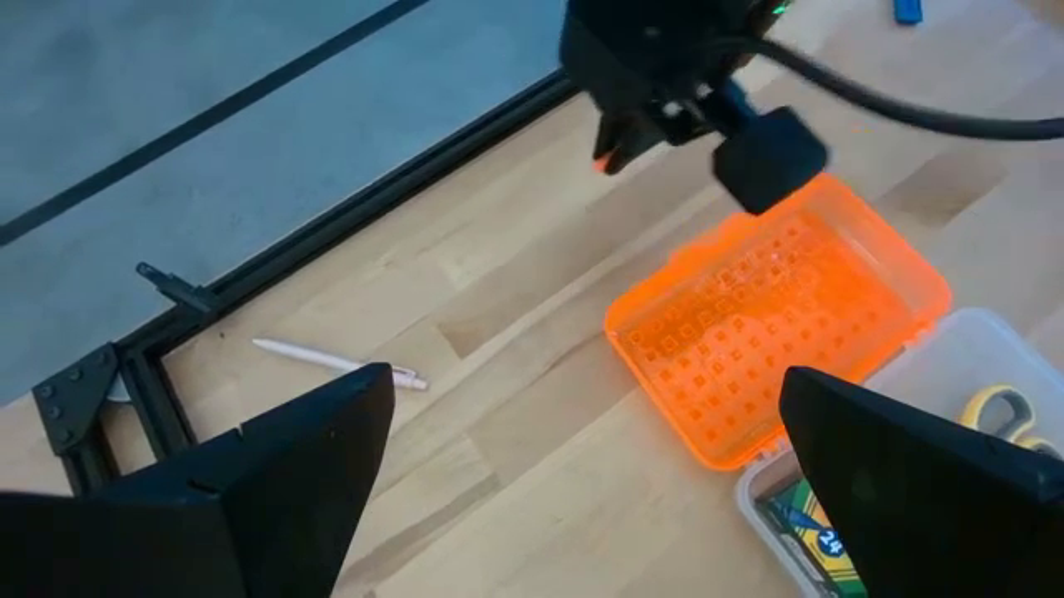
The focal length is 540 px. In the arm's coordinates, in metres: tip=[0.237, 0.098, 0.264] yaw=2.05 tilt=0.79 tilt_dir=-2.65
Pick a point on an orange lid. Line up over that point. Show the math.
Orange lid: at (800, 288)
Spot straight below the gripper: (559, 510)
Error right in the image ≈ 0.183 m
Error up in the image ≈ 0.155 m
Image right, in the arm's axes = (cos(yaw), sin(yaw)) = (cos(2.05), sin(2.05)) = (-0.461, 0.887)
Image up, in the arm's axes = (-sin(yaw), cos(yaw)) = (-0.887, -0.461)
Move = error right × image right + error up × image up = 0.183 × (-0.461, 0.887) + 0.155 × (-0.887, -0.461) = (-0.222, 0.091) m
Target = tip + move = (0.237, 0.098) + (-0.222, 0.091) = (0.015, 0.189) m
Distance to move = √((-0.222)² + 0.091²) = 0.240 m
Lined up before moving (within 0.02 m)? 0.240 ≥ 0.02, so no
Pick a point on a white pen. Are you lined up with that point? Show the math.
White pen: at (290, 349)
Spot straight below the gripper: (559, 510)
Error right in the image ≈ -0.204 m
Error up in the image ≈ 0.114 m
Image right, in the arm's axes = (cos(yaw), sin(yaw)) = (cos(2.05), sin(2.05)) = (-0.461, 0.887)
Image up, in the arm's axes = (-sin(yaw), cos(yaw)) = (-0.887, -0.461)
Move = error right × image right + error up × image up = -0.204 × (-0.461, 0.887) + 0.114 × (-0.887, -0.461) = (-0.007, -0.234) m
Target = tip + move = (0.237, 0.098) + (-0.007, -0.234) = (0.230, -0.136) m
Distance to move = √((-0.007)² + (-0.234)²) = 0.234 m
Lined up (within 0.02 m)? 0.234 ≥ 0.02, so no
